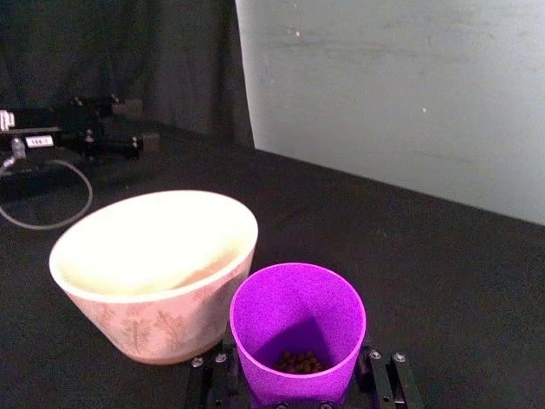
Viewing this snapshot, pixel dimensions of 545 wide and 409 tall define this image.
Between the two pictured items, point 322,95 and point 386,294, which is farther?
point 322,95

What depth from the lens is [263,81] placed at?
0.93 m

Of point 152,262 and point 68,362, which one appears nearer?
point 68,362

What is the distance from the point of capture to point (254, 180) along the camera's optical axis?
1.645 feet

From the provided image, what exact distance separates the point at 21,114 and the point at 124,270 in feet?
0.66

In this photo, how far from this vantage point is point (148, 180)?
51.6 cm

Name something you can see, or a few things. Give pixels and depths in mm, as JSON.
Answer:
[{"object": "cup", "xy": [298, 314], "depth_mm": 166}, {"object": "bowl", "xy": [152, 258], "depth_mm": 291}]

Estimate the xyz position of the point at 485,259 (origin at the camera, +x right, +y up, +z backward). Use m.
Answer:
(0.203, -0.052, -0.323)

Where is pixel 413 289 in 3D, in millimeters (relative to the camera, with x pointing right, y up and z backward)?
(121, -73, -292)

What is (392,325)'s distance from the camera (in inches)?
10.23

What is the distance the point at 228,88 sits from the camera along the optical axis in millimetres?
870

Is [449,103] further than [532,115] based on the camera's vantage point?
Yes

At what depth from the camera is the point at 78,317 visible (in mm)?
266

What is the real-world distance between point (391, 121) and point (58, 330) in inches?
27.49

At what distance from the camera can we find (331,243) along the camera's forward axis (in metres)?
0.36

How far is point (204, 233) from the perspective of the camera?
293 millimetres

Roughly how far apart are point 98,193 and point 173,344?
0.35 m

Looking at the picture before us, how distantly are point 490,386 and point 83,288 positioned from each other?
268 millimetres
